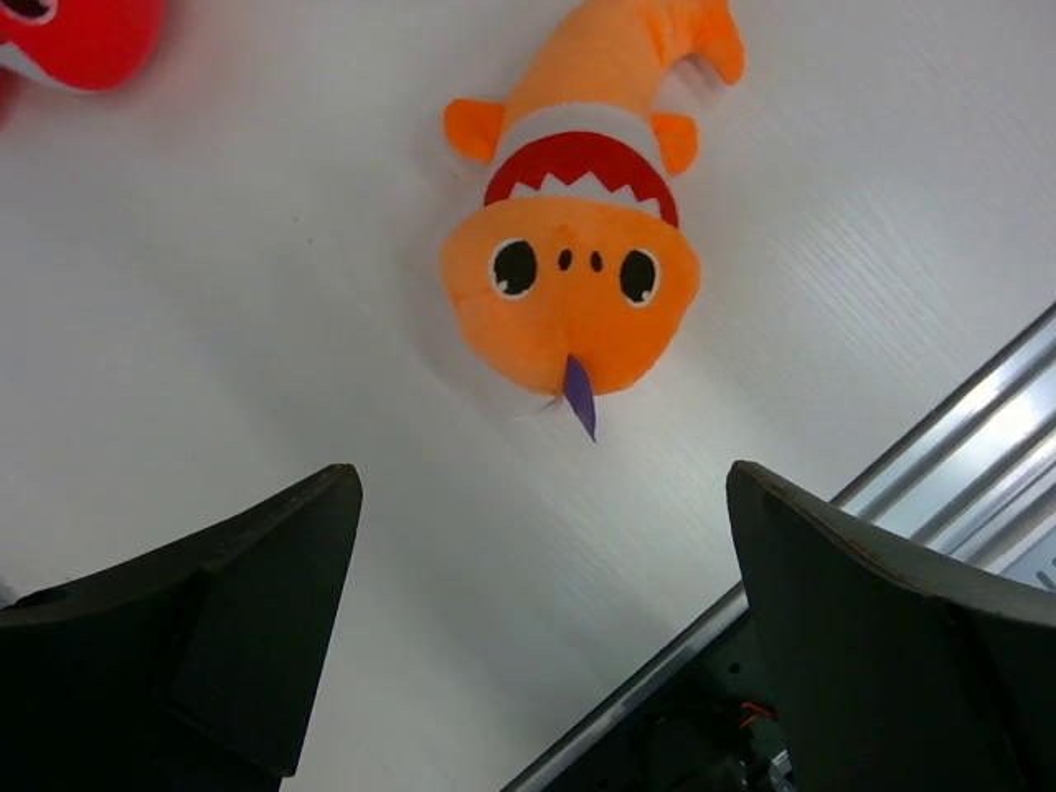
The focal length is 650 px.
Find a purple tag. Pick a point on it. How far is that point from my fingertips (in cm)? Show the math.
Where the fingertips would meet: at (540, 480), depth ≈ 14.9 cm
Purple tag: at (578, 383), depth ≈ 26.8 cm
Ahead = object depth - fingertip depth = 26.8 - 14.9 = 11.9 cm
Right of the fingertips ≈ 1.6 cm
Down from the fingertips ≈ -2.5 cm
Distance = √(ahead² + right² + down²) = √(11.9² + 1.6² + (-2.5)²) = 12.3 cm
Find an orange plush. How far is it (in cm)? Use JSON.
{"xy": [573, 271], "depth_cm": 25.6}
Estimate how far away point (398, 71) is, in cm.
34.1
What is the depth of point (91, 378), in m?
0.359
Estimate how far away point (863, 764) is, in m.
0.085
